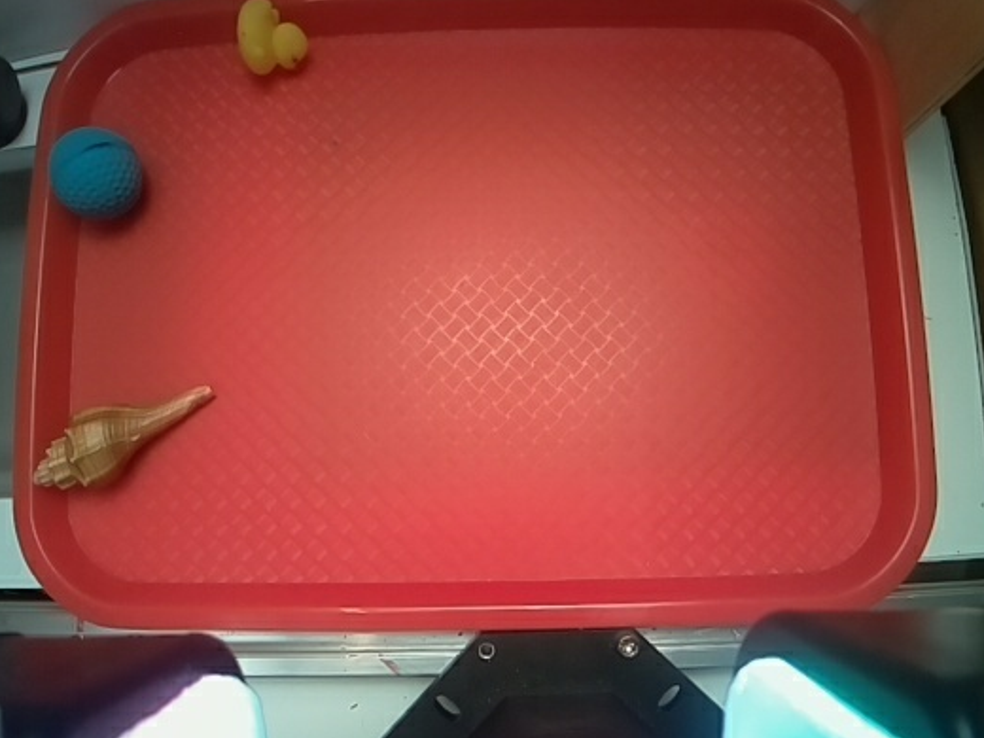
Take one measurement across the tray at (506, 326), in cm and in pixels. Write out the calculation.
Physical size: about 41.5 cm
Edges: (23, 308), (918, 308)
Apparent size = 918 - 23 = 895 px
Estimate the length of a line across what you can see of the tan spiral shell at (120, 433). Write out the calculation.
Physical size: about 2.4 cm
Edges: (100, 408), (136, 452)
Apparent size = sqrt((136 - 100)^2 + (452 - 408)^2) = 57 px
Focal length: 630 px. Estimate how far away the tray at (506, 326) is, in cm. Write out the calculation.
Depth = focal length * physical size / apparent size = 630 * 41.5 / 895 = 29.2 cm
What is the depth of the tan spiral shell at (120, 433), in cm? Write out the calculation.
Depth = focal length * physical size / apparent size = 630 * 2.4 / 57 = 26.5 cm
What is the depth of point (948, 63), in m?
0.256
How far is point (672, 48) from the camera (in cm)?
29.4
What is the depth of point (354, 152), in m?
0.295
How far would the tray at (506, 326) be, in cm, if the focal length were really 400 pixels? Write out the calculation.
Depth = focal length * physical size / apparent size = 400 * 41.5 / 895 = 18.5 cm
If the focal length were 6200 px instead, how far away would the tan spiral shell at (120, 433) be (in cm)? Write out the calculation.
Depth = focal length * physical size / apparent size = 6200 * 2.4 / 57 = 261.1 cm
